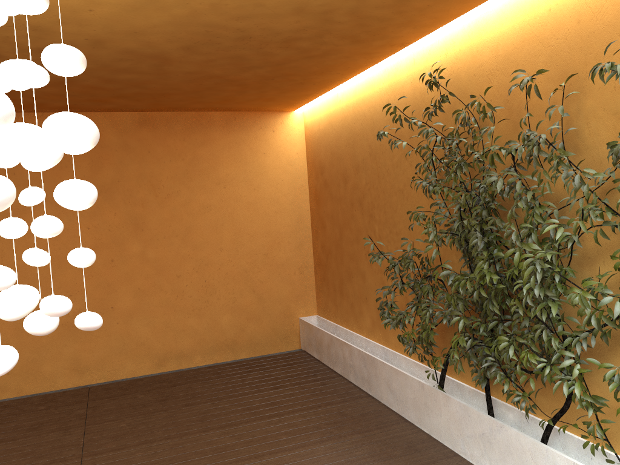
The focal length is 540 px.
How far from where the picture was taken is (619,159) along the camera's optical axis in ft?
8.43

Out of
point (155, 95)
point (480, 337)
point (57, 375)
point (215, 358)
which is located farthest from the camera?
point (215, 358)

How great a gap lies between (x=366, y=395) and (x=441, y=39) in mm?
3164

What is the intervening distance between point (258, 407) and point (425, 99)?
306 centimetres

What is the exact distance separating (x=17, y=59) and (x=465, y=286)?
246 cm

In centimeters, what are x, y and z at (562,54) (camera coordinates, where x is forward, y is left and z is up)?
(296, -139, 98)

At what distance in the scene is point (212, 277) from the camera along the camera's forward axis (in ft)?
21.1

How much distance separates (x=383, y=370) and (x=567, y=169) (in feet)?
8.84

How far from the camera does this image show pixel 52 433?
4638mm

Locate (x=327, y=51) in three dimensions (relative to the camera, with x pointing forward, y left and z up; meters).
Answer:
(4.17, -0.13, 1.40)

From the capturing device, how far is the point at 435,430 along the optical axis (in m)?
4.03

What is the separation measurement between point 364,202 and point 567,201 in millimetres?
2685

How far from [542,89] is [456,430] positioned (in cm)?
233

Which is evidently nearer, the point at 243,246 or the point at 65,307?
the point at 65,307

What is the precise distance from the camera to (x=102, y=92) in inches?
197

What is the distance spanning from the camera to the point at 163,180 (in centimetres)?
619

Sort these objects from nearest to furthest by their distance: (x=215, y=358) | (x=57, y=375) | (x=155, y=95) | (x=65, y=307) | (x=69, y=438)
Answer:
1. (x=65, y=307)
2. (x=69, y=438)
3. (x=155, y=95)
4. (x=57, y=375)
5. (x=215, y=358)

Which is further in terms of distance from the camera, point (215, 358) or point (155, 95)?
point (215, 358)

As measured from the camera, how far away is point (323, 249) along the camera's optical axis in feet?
21.4

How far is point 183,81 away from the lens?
4.80 meters

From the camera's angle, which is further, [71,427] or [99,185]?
[99,185]

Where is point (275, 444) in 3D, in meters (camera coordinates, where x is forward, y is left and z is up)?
(4.12, 0.27, -1.63)

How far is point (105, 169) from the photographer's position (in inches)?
235
